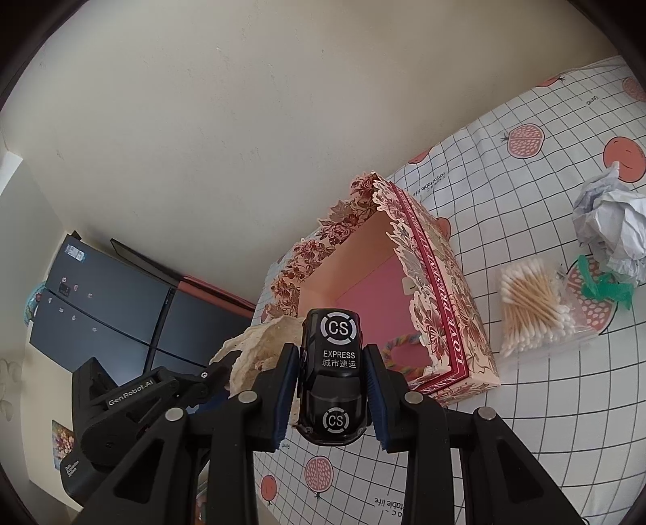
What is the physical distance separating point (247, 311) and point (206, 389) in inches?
64.63

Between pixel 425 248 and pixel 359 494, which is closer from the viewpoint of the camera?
pixel 425 248

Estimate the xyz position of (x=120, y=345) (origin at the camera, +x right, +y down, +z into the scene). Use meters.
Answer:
(-1.334, 0.398, 1.154)

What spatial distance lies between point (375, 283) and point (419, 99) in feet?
1.160

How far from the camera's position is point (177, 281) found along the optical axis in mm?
1491

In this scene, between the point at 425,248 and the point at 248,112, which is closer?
the point at 425,248

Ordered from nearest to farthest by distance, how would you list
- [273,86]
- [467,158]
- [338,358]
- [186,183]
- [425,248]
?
[338,358]
[425,248]
[467,158]
[273,86]
[186,183]

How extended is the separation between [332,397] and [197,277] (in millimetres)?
1669

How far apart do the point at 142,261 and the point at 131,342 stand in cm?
56.8

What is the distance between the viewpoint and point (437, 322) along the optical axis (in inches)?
5.55

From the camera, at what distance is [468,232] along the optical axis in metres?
0.257

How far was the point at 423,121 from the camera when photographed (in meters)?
0.381

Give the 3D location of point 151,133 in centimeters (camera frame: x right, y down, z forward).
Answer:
(-51.0, -43.9, 48.4)

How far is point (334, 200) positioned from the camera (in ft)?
2.140

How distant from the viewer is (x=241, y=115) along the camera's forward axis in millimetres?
441

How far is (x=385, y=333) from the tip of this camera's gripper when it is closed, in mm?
198

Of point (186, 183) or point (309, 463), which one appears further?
point (186, 183)

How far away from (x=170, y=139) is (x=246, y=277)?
88.0 centimetres

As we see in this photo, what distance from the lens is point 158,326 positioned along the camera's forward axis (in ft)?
4.396

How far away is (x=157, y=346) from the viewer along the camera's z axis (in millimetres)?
1305

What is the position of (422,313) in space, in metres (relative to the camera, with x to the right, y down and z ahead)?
(0.055, 0.017, 0.136)

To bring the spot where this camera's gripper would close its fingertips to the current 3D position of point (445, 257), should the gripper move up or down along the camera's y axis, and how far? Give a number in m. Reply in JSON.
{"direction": "up", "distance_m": 0.062}

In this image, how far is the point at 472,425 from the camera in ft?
0.198

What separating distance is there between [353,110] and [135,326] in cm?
166.8

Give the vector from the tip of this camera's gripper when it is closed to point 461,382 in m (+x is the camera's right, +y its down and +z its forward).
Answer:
(0.087, 0.028, 0.008)

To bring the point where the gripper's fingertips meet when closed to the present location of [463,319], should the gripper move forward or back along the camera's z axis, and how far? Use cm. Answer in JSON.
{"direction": "forward", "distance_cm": 3.5}

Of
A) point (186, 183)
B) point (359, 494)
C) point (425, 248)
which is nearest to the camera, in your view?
point (425, 248)
